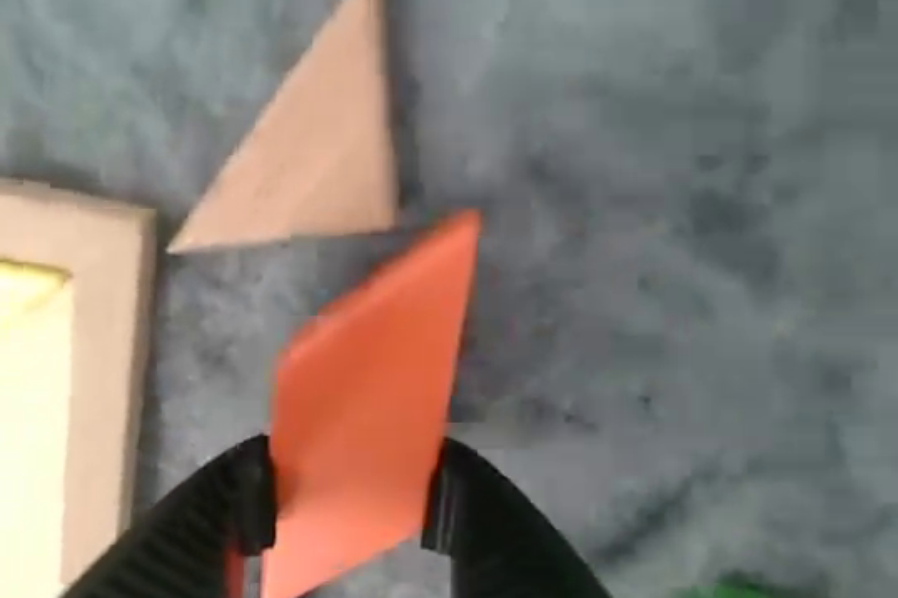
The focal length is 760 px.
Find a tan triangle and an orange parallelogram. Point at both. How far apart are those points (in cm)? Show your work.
Tan triangle: pixel (312, 149), depth: about 10.4 cm
Orange parallelogram: pixel (368, 395), depth: about 10.8 cm
Gap in the image plane: about 3.5 cm
Depth gap = 10.8 - 10.4 = 0.4 cm
Straight-line distance = sqrt(gap in the image plane^2 + depth gap^2) = sqrt(3.5^2 + 0.4^2) = 3.5 cm
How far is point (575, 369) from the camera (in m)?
0.124
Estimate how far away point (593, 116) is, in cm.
10.8
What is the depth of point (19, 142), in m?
0.111
